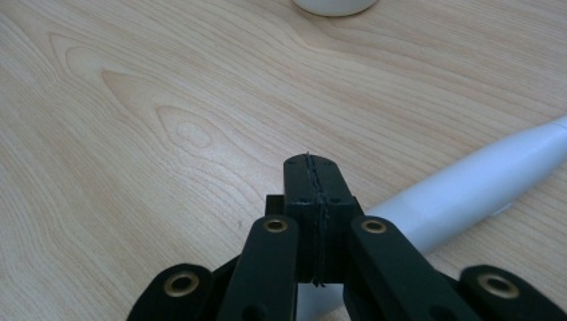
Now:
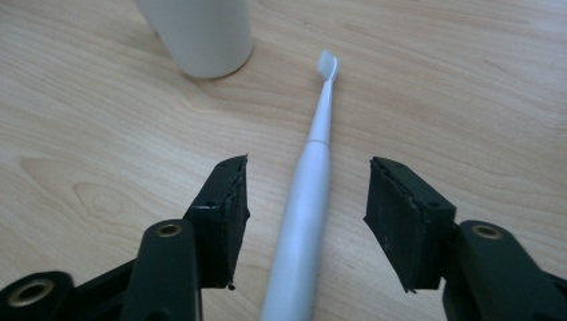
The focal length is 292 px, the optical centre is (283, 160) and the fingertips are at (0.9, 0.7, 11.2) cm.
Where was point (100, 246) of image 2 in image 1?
[180, 180]
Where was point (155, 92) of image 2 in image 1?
[261, 24]
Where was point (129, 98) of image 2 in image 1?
[229, 25]
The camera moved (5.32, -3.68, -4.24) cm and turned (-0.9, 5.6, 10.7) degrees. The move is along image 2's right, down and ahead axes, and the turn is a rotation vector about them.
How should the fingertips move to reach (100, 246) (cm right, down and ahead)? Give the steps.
In image 1: (180, 180)
Lens distortion: small
Corrected for the turn = (180, 180) rotated by (0.9, -5.6, -10.7) degrees = (152, 198)
Parallax in x = 152 - 100 = 52 px
Pixels from centre = 152 - 283 = -131 px
Depth = (focal length * move right - pixels from centre * move ahead) / parallax = (292 * 5.32 - (-131) * (-4.24)) / 52 = (1553.44 - 555.44) / 52 = 998 / 52 = 19.2 cm
Right of the camera = (x - centre x) * depth / focal length = (100 - 283) * 19.2 / 292 = -12.0 cm
Down from the camera = (y - centre y) * depth / focal length = (246 - 160) * 19.2 / 292 = 5.7 cm
Offset = (right, down, depth) - fingertips = (-12.0, 5.7, 19.2) - (0.9, 0.7, 11.2) = (-12.9, 5.0, 8.0) cm
Between the fingers? no
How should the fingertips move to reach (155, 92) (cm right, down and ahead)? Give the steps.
In image 1: (261, 24)
Lens distortion: small
Corrected for the turn = (261, 24) rotated by (0.9, -5.6, -10.7) degrees = (206, 25)
Parallax in y = 25 - 92 = -67 px
Pixels from centre = 25 - 160 = -135 px
Depth = (focal length * move down - pixels from centre * move ahead) / parallax = (292 * (-3.68) - (-135) * (-4.24)) / (-67) = (-1074.56 - 572.4) / (-67) = -1646.96 / (-67) = 24.6 cm
Right of the camera = (x - centre x) * depth / focal length = (155 - 283) * 24.6 / 292 = -10.8 cm
Down from the camera = (y - centre y) * depth / focal length = (92 - 160) * 24.6 / 292 = -5.7 cm
Offset = (right, down, depth) - fingertips = (-10.8, -5.7, 24.6) - (0.9, 0.7, 11.2) = (-11.7, -6.4, 13.4) cm
Between the fingers? no
